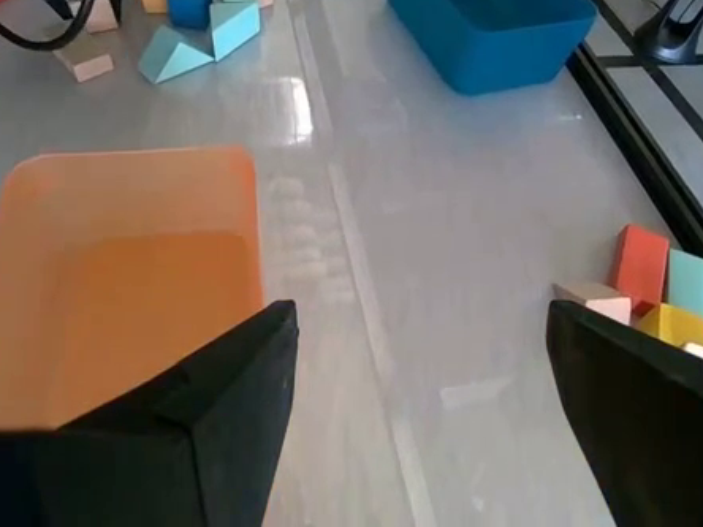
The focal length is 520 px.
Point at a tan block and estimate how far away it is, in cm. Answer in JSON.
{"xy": [596, 290], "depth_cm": 32.2}
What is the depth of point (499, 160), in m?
0.41
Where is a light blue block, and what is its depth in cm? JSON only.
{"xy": [170, 57], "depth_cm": 41.1}
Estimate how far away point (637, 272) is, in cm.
33.6
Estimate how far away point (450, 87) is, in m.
0.45
